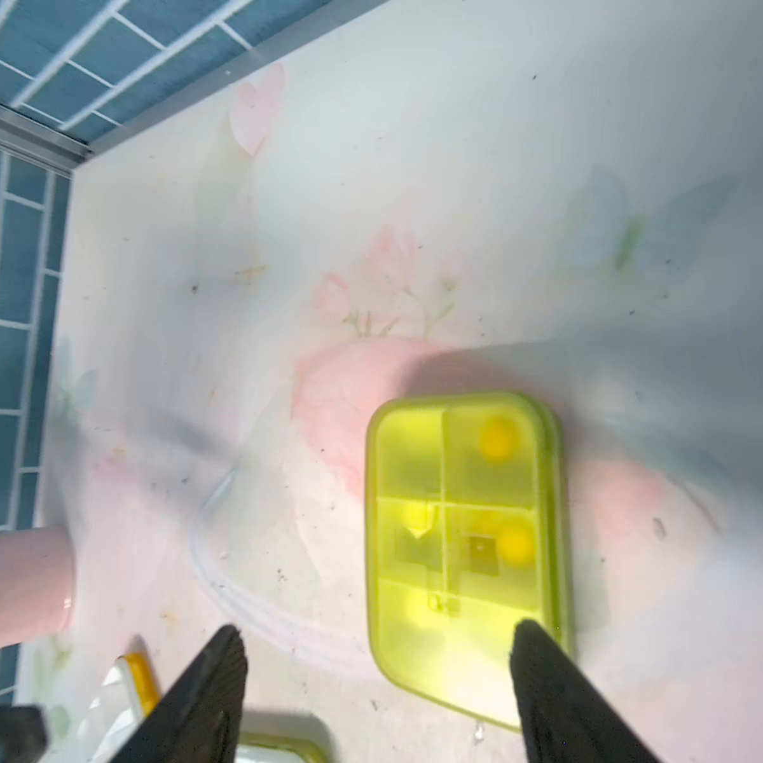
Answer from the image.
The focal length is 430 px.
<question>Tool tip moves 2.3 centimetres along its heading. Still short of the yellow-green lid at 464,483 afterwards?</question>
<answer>yes</answer>
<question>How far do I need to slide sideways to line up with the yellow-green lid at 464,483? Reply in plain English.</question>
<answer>3.2 centimetres to the right, roughly.</answer>
